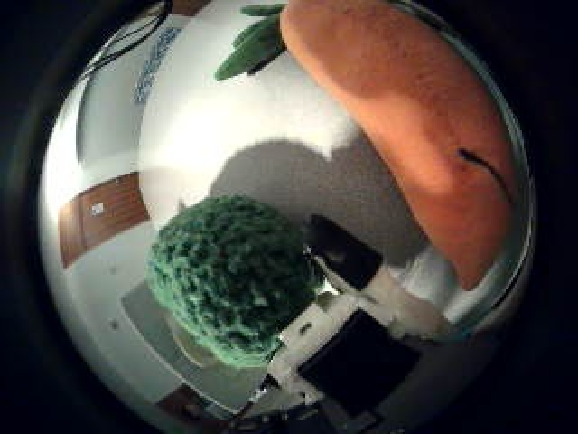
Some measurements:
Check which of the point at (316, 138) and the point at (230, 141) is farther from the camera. the point at (230, 141)
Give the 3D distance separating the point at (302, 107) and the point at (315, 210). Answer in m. approximately 0.067 m
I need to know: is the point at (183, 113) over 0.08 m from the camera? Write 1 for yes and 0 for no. 1
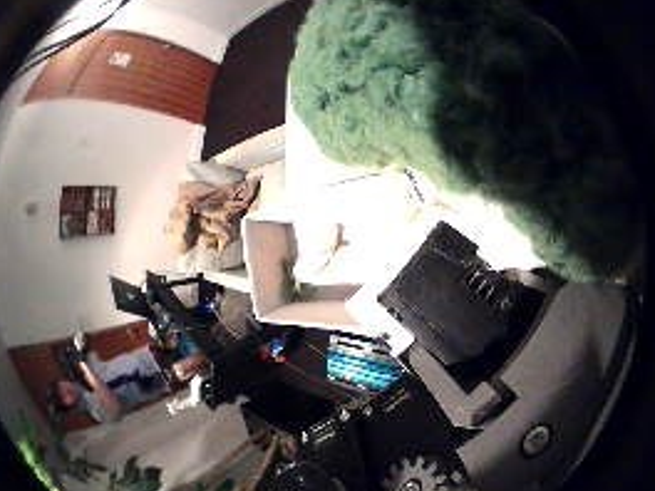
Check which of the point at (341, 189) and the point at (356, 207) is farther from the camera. the point at (356, 207)
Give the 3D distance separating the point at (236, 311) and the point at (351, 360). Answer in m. approximately 1.008 m
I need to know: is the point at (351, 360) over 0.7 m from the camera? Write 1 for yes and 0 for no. 0
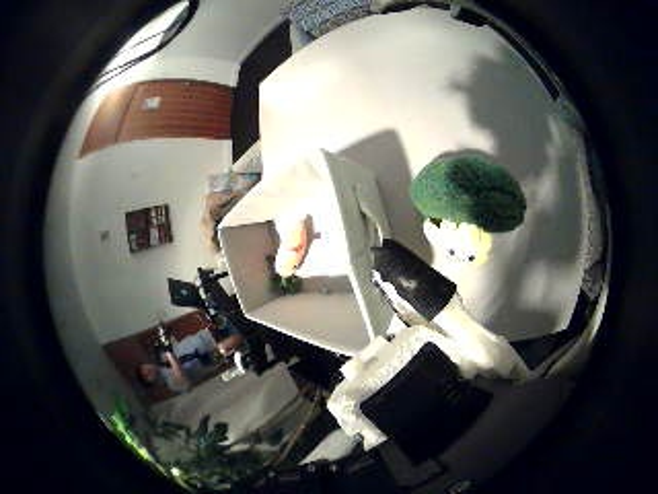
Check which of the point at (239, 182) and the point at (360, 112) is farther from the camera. the point at (239, 182)
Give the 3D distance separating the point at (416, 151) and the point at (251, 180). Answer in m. approximately 1.091 m
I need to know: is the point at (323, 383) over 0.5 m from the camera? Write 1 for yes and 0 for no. 1
